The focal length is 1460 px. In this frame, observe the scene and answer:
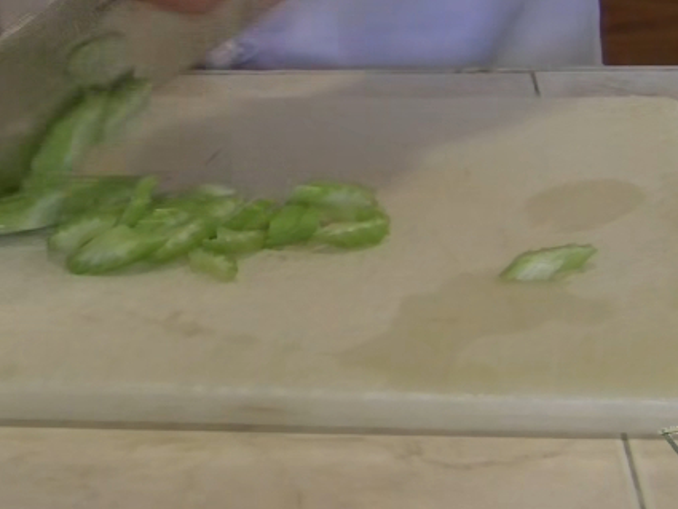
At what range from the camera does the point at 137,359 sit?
63cm

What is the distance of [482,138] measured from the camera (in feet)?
2.70

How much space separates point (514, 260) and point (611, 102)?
183 millimetres

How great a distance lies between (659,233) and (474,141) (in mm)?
133

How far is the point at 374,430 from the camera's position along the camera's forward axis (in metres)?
0.62

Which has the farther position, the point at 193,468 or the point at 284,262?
the point at 284,262

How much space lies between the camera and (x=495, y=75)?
925 mm

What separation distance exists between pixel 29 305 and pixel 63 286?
0.02 metres

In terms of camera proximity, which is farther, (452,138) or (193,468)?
(452,138)

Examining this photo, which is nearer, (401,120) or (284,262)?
(284,262)

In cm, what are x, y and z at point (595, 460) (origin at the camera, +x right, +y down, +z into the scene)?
(10, 8, 60)

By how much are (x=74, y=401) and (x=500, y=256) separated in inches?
8.8

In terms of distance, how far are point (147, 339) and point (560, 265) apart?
0.64 feet

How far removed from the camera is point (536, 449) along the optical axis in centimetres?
61

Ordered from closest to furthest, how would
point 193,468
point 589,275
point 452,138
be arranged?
point 193,468 < point 589,275 < point 452,138

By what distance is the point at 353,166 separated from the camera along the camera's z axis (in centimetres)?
80

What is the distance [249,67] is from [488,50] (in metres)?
0.17

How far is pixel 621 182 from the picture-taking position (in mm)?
776

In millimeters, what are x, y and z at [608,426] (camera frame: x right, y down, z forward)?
(109, 70, 614)

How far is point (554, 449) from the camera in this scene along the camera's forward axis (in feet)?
2.00

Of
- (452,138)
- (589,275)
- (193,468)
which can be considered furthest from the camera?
(452,138)

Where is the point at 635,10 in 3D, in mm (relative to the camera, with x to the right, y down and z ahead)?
(387, -321, 1960)

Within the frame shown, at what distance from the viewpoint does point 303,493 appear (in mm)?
578
